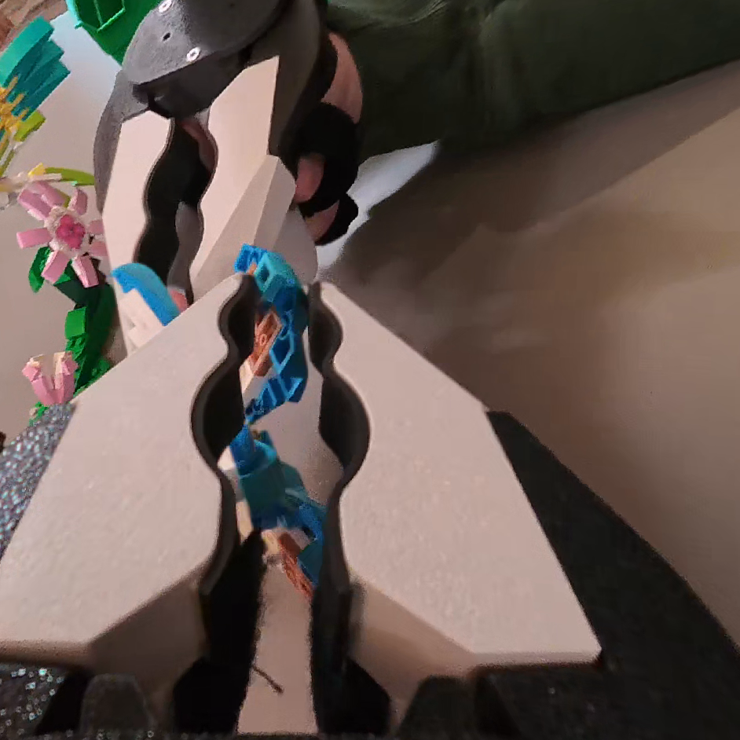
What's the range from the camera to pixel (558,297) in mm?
roughly 253 mm
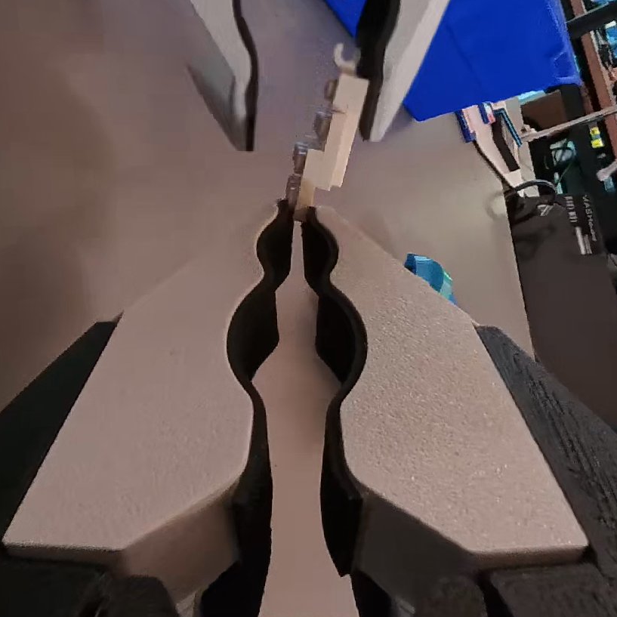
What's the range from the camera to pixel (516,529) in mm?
roughly 69 mm
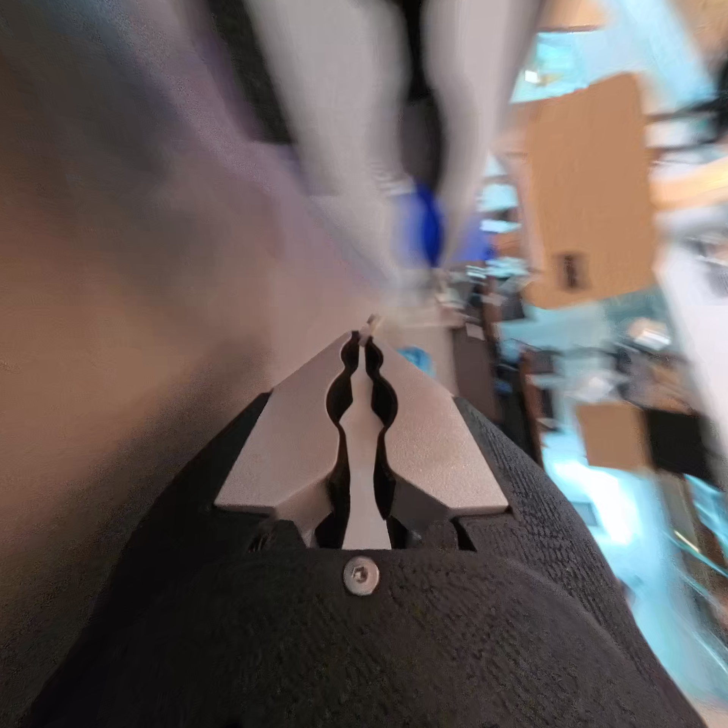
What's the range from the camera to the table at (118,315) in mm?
roughly 89 mm
